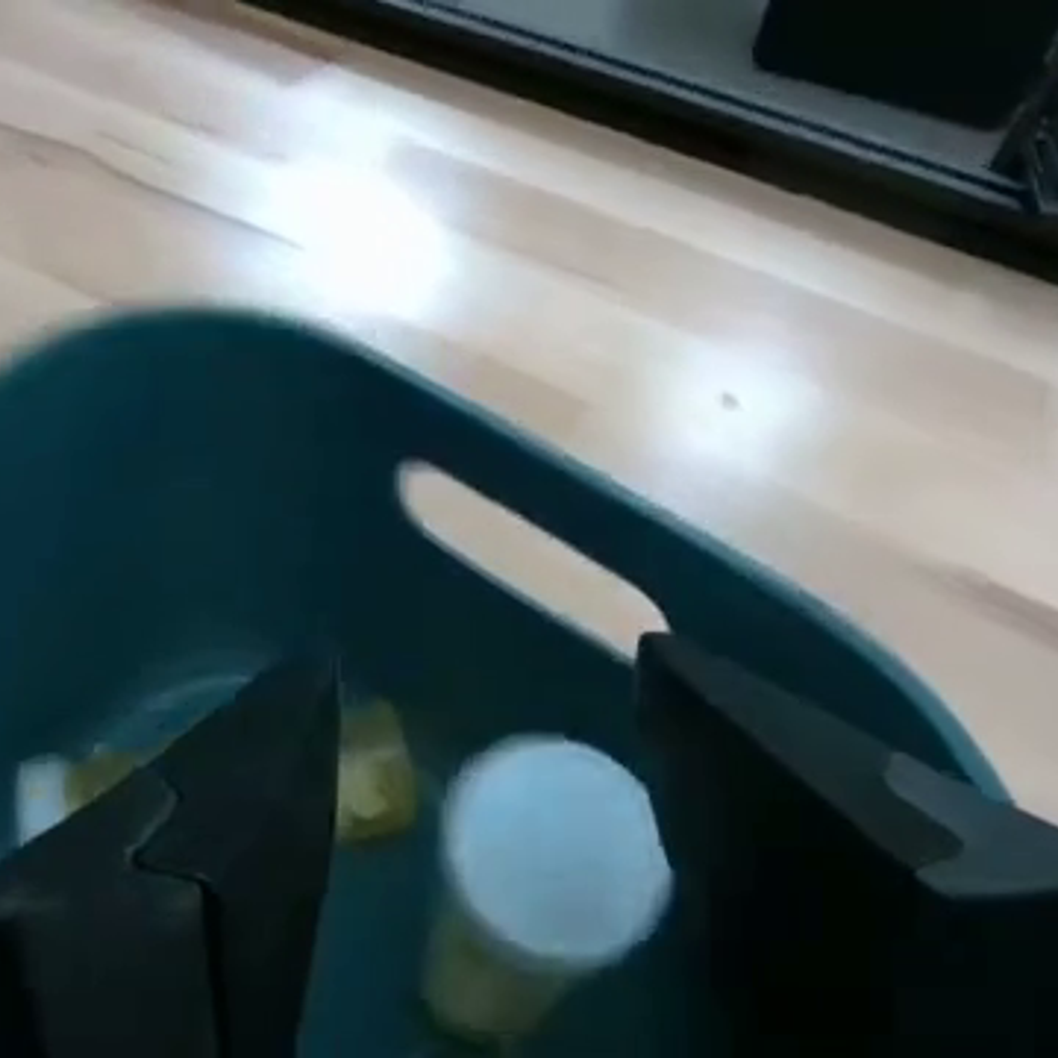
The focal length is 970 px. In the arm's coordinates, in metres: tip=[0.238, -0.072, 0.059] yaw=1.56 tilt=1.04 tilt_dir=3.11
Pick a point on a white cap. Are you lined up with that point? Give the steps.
White cap: pixel (548, 862)
Going straight down, the gripper lands at: (493, 761)
Gap right in the picture ≈ 0.006 m
Gap up in the picture ≈ -0.013 m
Picture right, in the arm's axes = (cos(yaw), sin(yaw)) = (cos(1.56), sin(1.56)) = (0.011, 1.000)
Picture up, in the arm's axes = (-sin(yaw), cos(yaw)) = (-1.000, 0.011)
Move = gap right · picture right + gap up · picture up = 0.006 · (0.011, 1.000) + (-0.013) · (-1.000, 0.011) = (0.013, 0.006) m
Target = tip + move = (0.238, -0.072) + (0.013, 0.006) = (0.251, -0.066) m
Distance to move = √(0.013² + 0.006²) = 0.014 m
Lined up (within 0.02 m)? 0.014 < 0.02, so yes
